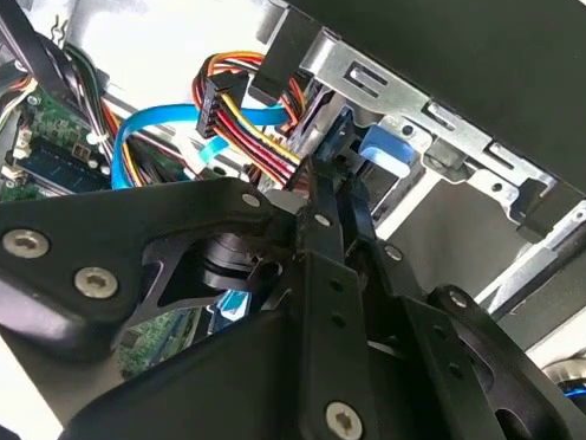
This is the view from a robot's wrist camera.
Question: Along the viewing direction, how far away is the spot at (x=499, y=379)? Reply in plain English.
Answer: Somewhere near 104 mm.

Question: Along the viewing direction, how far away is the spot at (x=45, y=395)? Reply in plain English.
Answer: Somewhere near 65 mm.

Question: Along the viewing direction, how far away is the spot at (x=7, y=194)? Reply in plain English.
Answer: Somewhere near 341 mm.

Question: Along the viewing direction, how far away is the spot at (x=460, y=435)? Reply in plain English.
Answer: Somewhere near 72 mm.

